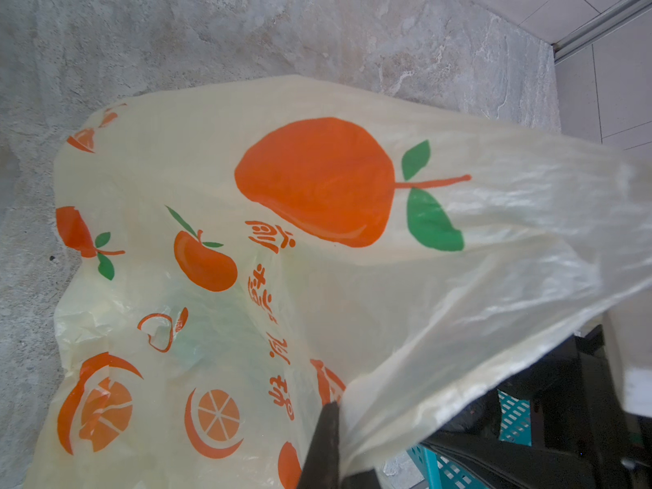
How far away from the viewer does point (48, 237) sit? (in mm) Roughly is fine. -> roughly 217 mm
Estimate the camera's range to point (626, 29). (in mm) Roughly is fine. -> roughly 525 mm
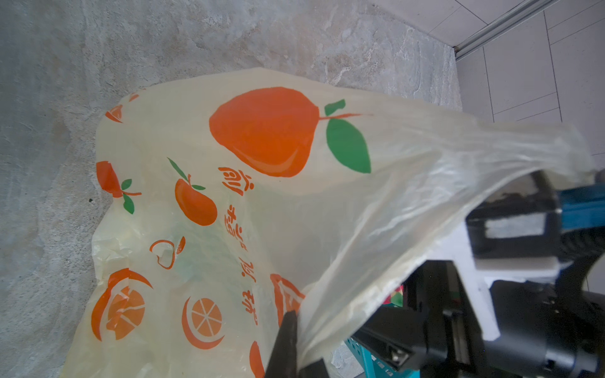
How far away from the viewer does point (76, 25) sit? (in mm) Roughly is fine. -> roughly 230 mm
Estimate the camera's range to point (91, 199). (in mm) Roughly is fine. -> roughly 225 mm
